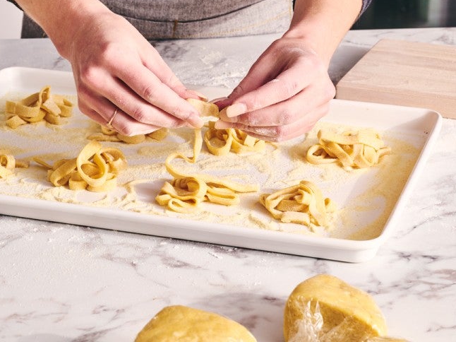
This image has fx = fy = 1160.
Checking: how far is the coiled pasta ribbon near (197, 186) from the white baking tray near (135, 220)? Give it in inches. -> 3.0
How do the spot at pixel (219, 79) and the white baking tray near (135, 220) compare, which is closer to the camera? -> white baking tray near (135, 220)
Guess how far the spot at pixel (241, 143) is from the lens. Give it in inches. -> 42.4
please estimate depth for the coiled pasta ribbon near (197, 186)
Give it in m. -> 0.983
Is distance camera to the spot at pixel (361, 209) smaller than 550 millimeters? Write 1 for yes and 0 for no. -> 0
